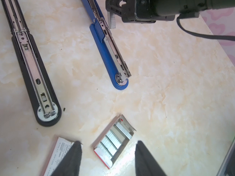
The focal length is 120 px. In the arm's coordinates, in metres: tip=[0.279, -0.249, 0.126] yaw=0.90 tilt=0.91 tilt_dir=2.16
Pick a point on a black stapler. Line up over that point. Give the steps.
Black stapler: at (29, 65)
Going straight down, the gripper lands at: (79, 140)
Gap right in the picture ≈ -0.086 m
Gap up in the picture ≈ 0.097 m
Picture right, in the arm's axes = (cos(yaw), sin(yaw)) = (cos(0.90), sin(0.90)) = (0.622, 0.783)
Picture up, in the arm's axes = (-sin(yaw), cos(yaw)) = (-0.783, 0.622)
Move = gap right * picture right + gap up * picture up = -0.086 * (0.622, 0.783) + 0.097 * (-0.783, 0.622) = (-0.129, -0.007) m
Target = tip + move = (0.279, -0.249) + (-0.129, -0.007) = (0.150, -0.256) m
Length of the move = sqrt((-0.129)^2 + (-0.007)^2) = 0.129 m
Already lined up (within 0.02 m)? 0.129 >= 0.02, so no
